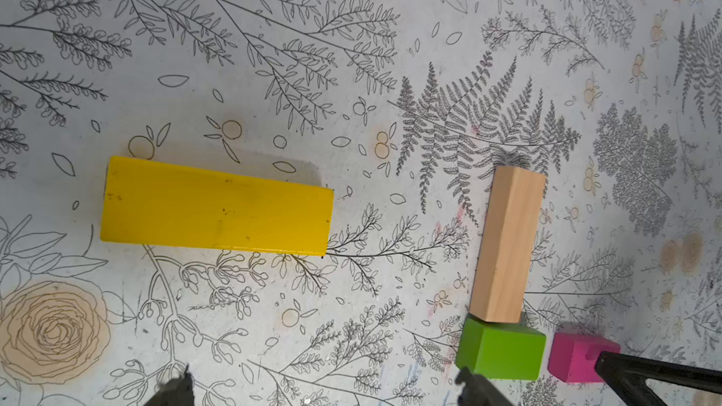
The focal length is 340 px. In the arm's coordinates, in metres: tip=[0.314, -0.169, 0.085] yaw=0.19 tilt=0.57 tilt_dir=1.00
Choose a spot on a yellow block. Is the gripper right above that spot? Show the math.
Yellow block: at (167, 204)
Going straight down, the gripper lands at: (256, 300)
Gap right in the image ≈ -0.037 m
Gap up in the image ≈ 0.046 m
Image right, in the arm's axes = (cos(yaw), sin(yaw)) = (cos(0.19), sin(0.19)) = (0.982, 0.189)
Image up, in the arm's axes = (-sin(yaw), cos(yaw)) = (-0.189, 0.982)
Move = gap right × image right + gap up × image up = -0.037 × (0.982, 0.189) + 0.046 × (-0.189, 0.982) = (-0.045, 0.038) m
Goal = tip + move = (0.314, -0.169) + (-0.045, 0.038) = (0.269, -0.131) m
Length of the move = √((-0.045)² + 0.038²) = 0.059 m
Lined up (within 0.02 m)? 0.059 ≥ 0.02, so no
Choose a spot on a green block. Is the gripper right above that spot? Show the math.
Green block: at (502, 350)
Going straight down, the gripper lands at: (256, 300)
Gap right in the image ≈ 0.146 m
Gap up in the image ≈ -0.044 m
Image right, in the arm's axes = (cos(yaw), sin(yaw)) = (cos(0.19), sin(0.19)) = (0.982, 0.189)
Image up, in the arm's axes = (-sin(yaw), cos(yaw)) = (-0.189, 0.982)
Move = gap right × image right + gap up × image up = 0.146 × (0.982, 0.189) + (-0.044) × (-0.189, 0.982) = (0.152, -0.016) m
Goal = tip + move = (0.314, -0.169) + (0.152, -0.016) = (0.466, -0.185) m
Length of the move = √(0.152² + (-0.016)²) = 0.153 m
Lined up (within 0.02 m)? 0.153 ≥ 0.02, so no
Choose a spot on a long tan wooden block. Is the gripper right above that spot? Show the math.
Long tan wooden block: at (509, 225)
Going straight down, the gripper lands at: (256, 300)
Gap right in the image ≈ 0.147 m
Gap up in the image ≈ 0.028 m
Image right, in the arm's axes = (cos(yaw), sin(yaw)) = (cos(0.19), sin(0.19)) = (0.982, 0.189)
Image up, in the arm's axes = (-sin(yaw), cos(yaw)) = (-0.189, 0.982)
Move = gap right × image right + gap up × image up = 0.147 × (0.982, 0.189) + 0.028 × (-0.189, 0.982) = (0.139, 0.055) m
Goal = tip + move = (0.314, -0.169) + (0.139, 0.055) = (0.453, -0.114) m
Length of the move = √(0.139² + 0.055²) = 0.149 m
Lined up (within 0.02 m)? 0.149 ≥ 0.02, so no
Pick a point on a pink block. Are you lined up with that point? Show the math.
Pink block: at (576, 350)
Going straight down, the gripper lands at: (256, 300)
Gap right in the image ≈ 0.221 m
Gap up in the image ≈ -0.060 m
Image right, in the arm's axes = (cos(yaw), sin(yaw)) = (cos(0.19), sin(0.19)) = (0.982, 0.189)
Image up, in the arm's axes = (-sin(yaw), cos(yaw)) = (-0.189, 0.982)
Move = gap right × image right + gap up × image up = 0.221 × (0.982, 0.189) + (-0.060) × (-0.189, 0.982) = (0.228, -0.017) m
Goal = tip + move = (0.314, -0.169) + (0.228, -0.017) = (0.542, -0.186) m
Length of the move = √(0.228² + (-0.017)²) = 0.229 m
Lined up (within 0.02 m)? 0.229 ≥ 0.02, so no
